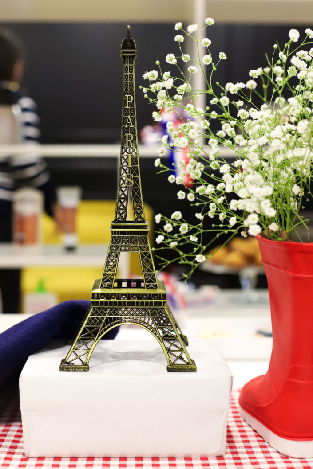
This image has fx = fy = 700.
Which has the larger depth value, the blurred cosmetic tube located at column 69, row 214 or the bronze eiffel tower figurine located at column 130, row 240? the blurred cosmetic tube
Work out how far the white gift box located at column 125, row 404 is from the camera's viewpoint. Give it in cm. 50.0 cm
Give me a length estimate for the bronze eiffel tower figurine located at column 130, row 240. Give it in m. 0.272 m
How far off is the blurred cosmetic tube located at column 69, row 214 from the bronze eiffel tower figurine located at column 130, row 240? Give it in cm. 85.0 cm
